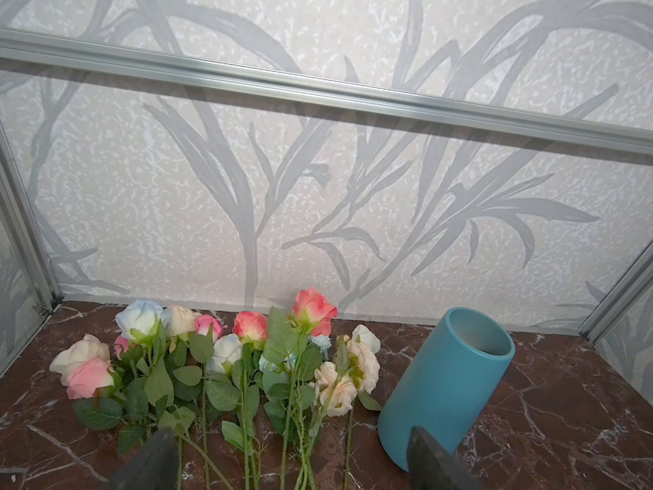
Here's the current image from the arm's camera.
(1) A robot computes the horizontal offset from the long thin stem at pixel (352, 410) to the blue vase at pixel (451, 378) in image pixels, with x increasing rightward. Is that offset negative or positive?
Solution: Positive
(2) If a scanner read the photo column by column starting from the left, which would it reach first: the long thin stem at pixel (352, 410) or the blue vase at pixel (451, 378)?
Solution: The long thin stem
